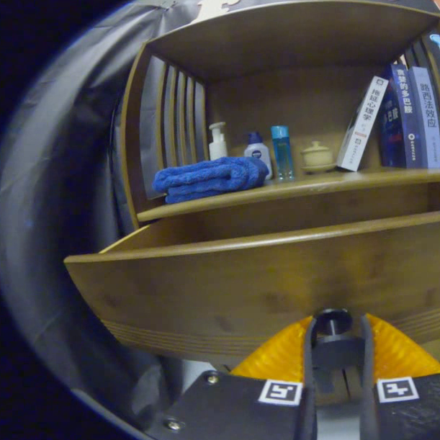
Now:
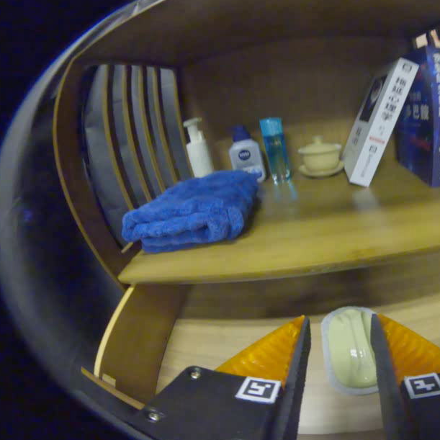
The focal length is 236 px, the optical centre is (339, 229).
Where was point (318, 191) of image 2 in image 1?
[315, 178]
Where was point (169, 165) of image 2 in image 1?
[194, 157]
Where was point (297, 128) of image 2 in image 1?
[300, 139]
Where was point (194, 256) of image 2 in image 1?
[213, 198]
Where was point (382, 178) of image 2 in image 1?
[367, 169]
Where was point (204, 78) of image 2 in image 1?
[228, 96]
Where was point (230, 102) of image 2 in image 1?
[247, 117]
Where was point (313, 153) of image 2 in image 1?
[312, 151]
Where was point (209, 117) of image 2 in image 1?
[229, 128]
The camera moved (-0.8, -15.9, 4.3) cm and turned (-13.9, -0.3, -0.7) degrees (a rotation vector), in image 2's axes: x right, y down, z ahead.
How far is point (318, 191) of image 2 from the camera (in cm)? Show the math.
Same point in image 1: (315, 178)
Lens distortion: too large to triangulate
Estimated depth ~ 37.0 cm
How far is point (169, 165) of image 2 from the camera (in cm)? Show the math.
Same point in image 1: (194, 157)
Lens distortion: too large to triangulate
Estimated depth ~ 34.5 cm
